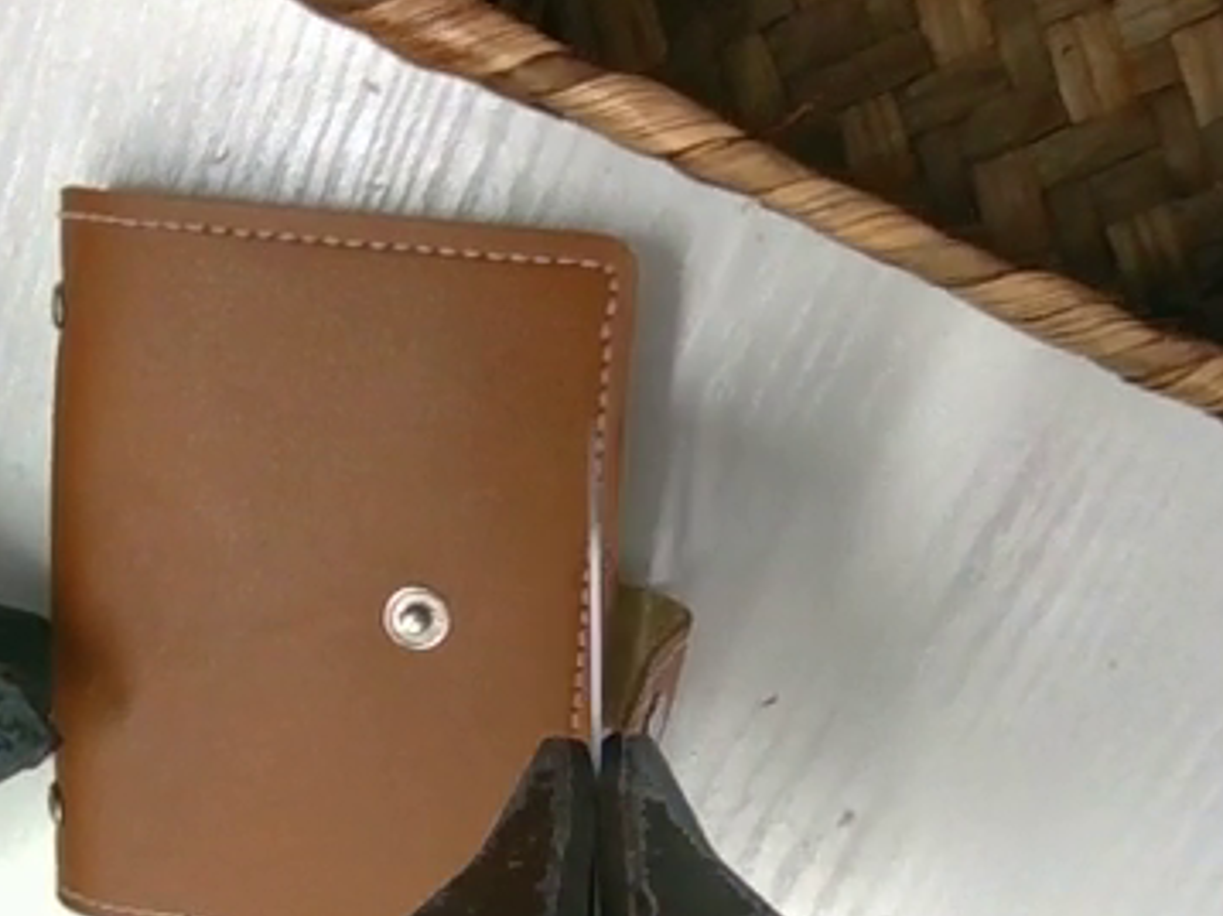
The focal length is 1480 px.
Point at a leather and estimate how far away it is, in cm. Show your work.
Position in the image: (343, 377)
Edges: (55, 558), (597, 596)
Size in the image = sqrt((597 - 55)**2 + (596 - 558)**2) = 543 px
Real size ~ 7.7 cm
Distance = focal length * real size / size in the image = 1480 * 7.7 / 543 = 21.0 cm
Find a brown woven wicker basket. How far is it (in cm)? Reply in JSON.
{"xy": [1197, 52], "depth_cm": 17.9}
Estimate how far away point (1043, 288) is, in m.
0.12
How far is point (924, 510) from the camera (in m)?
0.20
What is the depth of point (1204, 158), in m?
0.18
